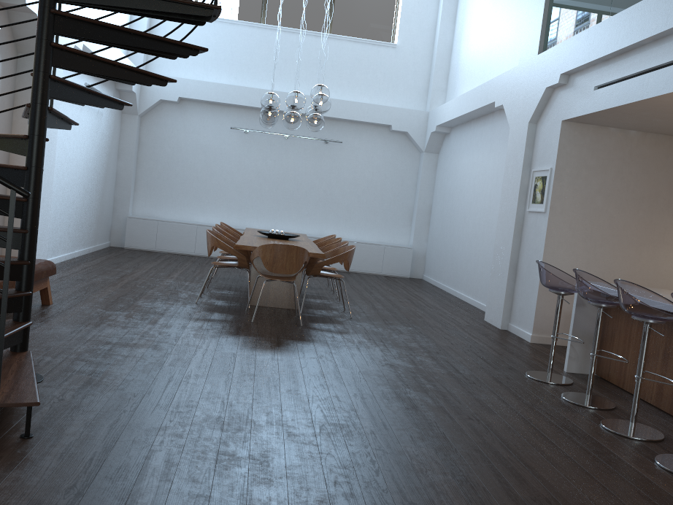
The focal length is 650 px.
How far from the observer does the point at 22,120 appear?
7.19 metres

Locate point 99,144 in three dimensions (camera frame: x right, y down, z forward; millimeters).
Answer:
(-3997, -1817, 10924)

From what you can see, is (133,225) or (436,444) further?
(133,225)

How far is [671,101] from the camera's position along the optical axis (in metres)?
5.53

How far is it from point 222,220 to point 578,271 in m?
9.04

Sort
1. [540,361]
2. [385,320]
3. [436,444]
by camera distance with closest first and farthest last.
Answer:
1. [436,444]
2. [540,361]
3. [385,320]

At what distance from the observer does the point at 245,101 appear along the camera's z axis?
12506 mm

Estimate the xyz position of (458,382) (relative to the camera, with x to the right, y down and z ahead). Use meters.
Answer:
(0.97, 1.03, 5.16)

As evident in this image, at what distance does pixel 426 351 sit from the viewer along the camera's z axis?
20.3ft

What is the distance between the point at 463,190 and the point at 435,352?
544cm

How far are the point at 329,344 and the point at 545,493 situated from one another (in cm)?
305

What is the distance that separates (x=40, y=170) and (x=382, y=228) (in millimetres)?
9819

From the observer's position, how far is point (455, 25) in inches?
502

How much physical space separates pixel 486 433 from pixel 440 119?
8.80m

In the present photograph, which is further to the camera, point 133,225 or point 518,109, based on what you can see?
point 133,225

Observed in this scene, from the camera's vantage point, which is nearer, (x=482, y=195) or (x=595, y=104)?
(x=595, y=104)

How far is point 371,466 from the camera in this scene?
327 centimetres

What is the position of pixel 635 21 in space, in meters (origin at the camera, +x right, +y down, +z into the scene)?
(2.62, -2.03, 5.67)

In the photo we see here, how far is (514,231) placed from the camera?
312 inches

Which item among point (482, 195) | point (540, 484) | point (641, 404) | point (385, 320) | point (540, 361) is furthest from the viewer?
point (482, 195)

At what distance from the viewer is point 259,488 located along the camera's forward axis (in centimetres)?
288

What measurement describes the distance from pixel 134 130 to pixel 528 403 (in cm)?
983

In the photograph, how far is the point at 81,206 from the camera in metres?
10.2
